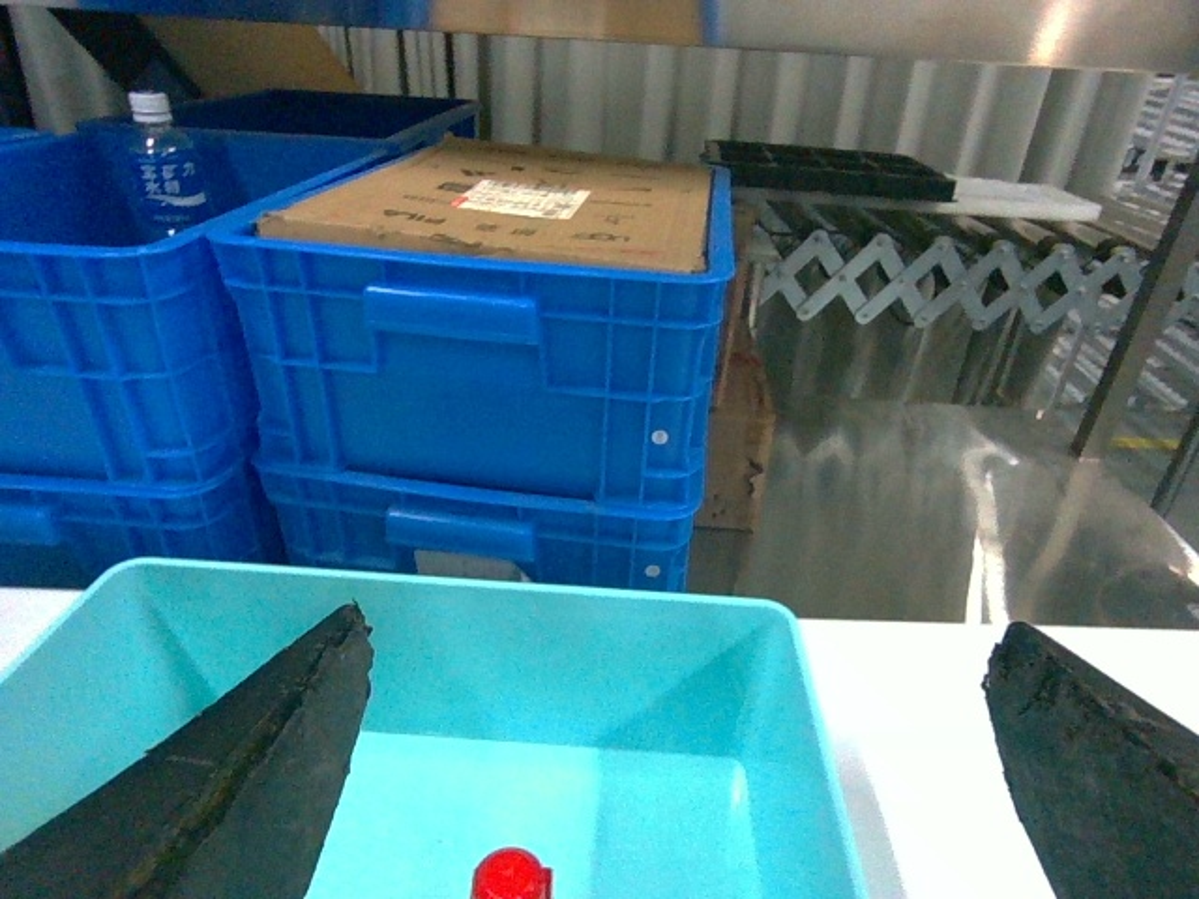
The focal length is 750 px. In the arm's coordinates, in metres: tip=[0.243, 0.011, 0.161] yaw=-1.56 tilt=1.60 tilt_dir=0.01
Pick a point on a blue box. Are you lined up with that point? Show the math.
Blue box: pixel (634, 738)
Going straight down, the gripper lands: below the picture
Offset right in the picture ≈ 0.007 m
Offset up in the picture ≈ 0.197 m
Picture right, in the arm's axes = (cos(yaw), sin(yaw)) = (cos(-1.56), sin(-1.56)) = (0.011, -1.000)
Picture up, in the arm's axes = (-sin(yaw), cos(yaw)) = (1.000, 0.011)
Move = offset right × picture right + offset up × picture up = 0.007 × (0.011, -1.000) + 0.197 × (1.000, 0.011) = (0.197, -0.005) m
Target = tip + move = (0.243, 0.011) + (0.197, -0.005) = (0.440, 0.006) m
Distance to move = √(0.197² + (-0.005)²) = 0.197 m
Lined up (within 0.02 m)? 0.197 ≥ 0.02, so no
